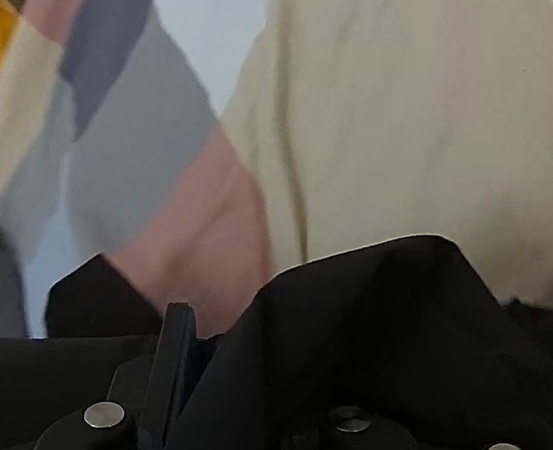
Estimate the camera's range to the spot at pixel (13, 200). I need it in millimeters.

I'd say 608 mm.

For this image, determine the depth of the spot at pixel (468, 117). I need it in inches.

I'd estimate 6.9 in.

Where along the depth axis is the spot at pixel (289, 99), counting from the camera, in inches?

It's about 10.1 in away.

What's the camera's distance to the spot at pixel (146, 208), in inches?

Maybe 14.1 in.

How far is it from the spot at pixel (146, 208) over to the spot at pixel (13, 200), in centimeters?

Around 35.4 cm, point to point.

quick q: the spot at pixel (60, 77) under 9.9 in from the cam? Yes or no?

No

